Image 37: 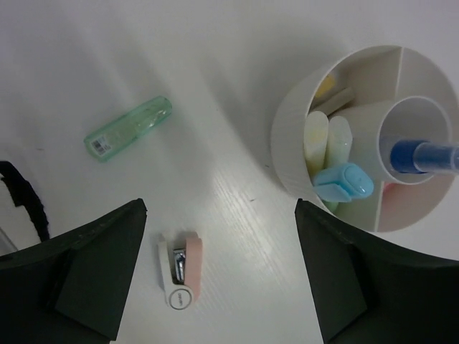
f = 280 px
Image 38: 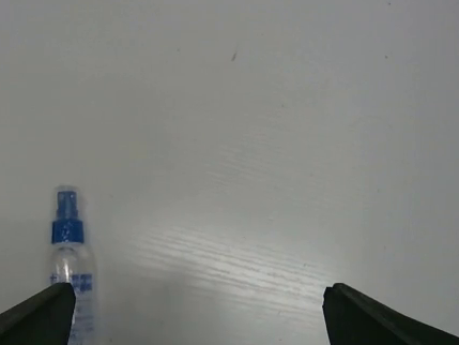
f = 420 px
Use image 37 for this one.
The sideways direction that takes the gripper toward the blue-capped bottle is right.
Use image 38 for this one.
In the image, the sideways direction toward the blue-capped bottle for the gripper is left.
